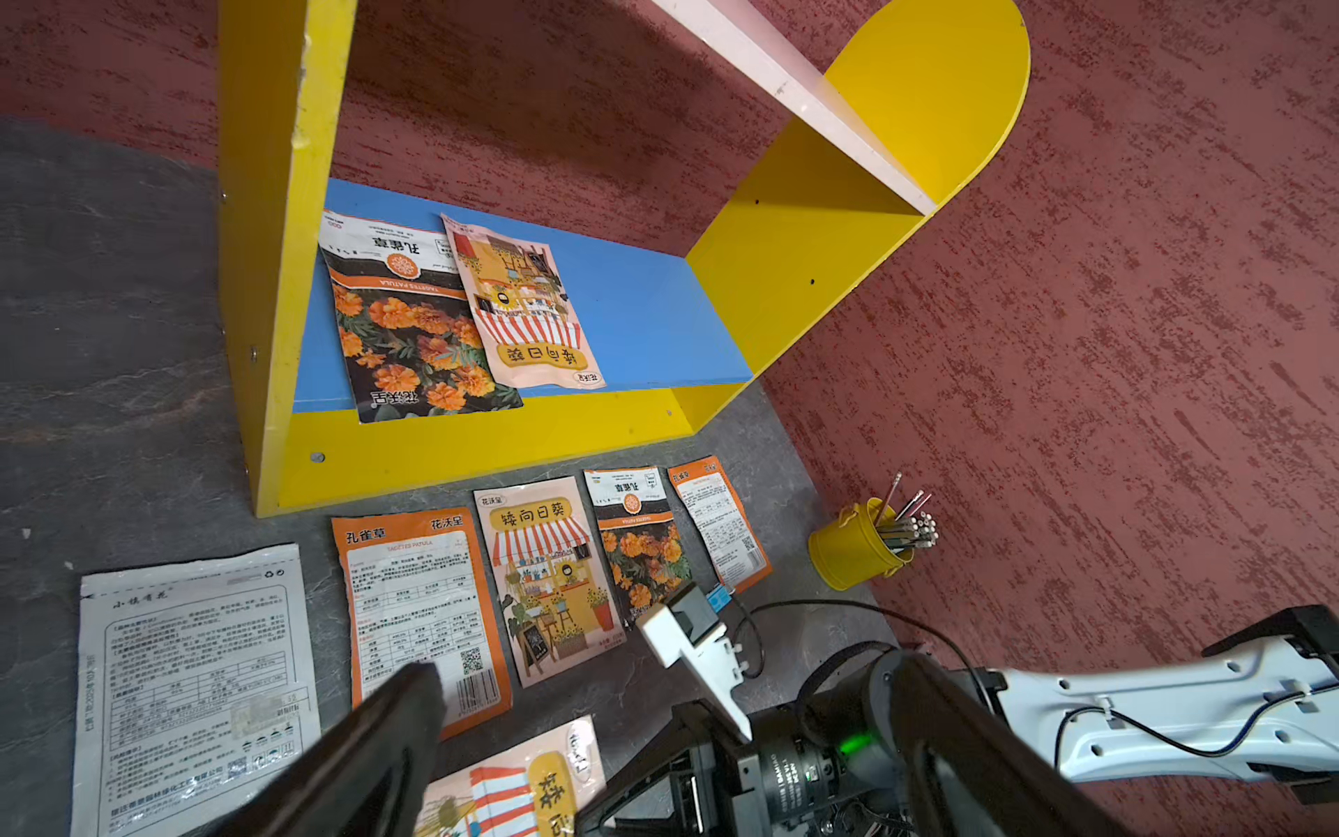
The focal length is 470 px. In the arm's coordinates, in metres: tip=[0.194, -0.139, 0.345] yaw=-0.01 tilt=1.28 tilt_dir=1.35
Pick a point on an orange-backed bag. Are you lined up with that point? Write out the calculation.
Orange-backed bag: pixel (420, 612)
Going straight down, the gripper lands at: (362, 819)
Offset right in the picture ≈ -0.005 m, after correcting for the viewing angle (in raw pixels, the point is right of the landing spot)
Offset up in the picture ≈ 0.122 m
Picture right, in the arm's axes = (cos(yaw), sin(yaw)) = (cos(-0.01), sin(-0.01)) = (1.000, -0.010)
Picture up, in the arm's axes = (-sin(yaw), cos(yaw)) = (0.010, 1.000)
Move = offset right × picture right + offset up × picture up = -0.005 × (1.000, -0.010) + 0.122 × (0.010, 1.000) = (-0.004, 0.122) m
New position = tip + move = (0.194, -0.139) + (-0.004, 0.122) = (0.190, -0.017) m
Distance to move = √((-0.004)² + 0.122²) = 0.122 m
Lined up (within 0.02 m)? 0.122 ≥ 0.02, so no
